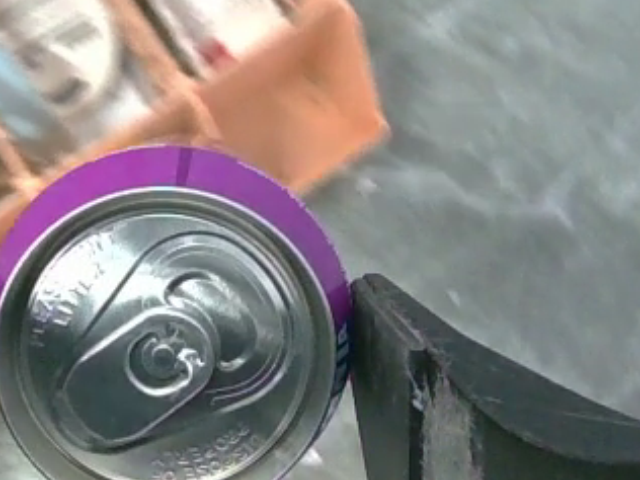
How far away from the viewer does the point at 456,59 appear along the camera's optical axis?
1.521 feet

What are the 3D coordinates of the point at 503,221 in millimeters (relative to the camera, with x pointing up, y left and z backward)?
(11, -99, -458)

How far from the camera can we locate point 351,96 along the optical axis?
1.374 feet

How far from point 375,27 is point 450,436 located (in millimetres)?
441

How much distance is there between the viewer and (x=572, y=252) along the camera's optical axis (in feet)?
1.520

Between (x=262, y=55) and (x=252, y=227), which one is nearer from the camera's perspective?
(x=252, y=227)

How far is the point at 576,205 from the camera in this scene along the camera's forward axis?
0.467 meters

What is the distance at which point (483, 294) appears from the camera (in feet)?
1.478

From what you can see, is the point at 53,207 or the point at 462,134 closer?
the point at 53,207

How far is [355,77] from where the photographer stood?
399mm

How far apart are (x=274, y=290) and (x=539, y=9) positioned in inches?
15.81

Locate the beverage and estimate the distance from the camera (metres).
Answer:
[163, 353], 0.099 metres

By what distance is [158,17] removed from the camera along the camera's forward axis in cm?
39.9

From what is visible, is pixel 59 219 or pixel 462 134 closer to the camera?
pixel 59 219

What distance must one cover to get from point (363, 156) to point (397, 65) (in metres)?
0.057

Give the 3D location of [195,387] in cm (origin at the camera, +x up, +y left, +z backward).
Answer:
(-1.6, 1.4, -8.8)

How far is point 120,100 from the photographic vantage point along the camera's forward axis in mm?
403

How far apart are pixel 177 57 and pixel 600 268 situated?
0.259 m
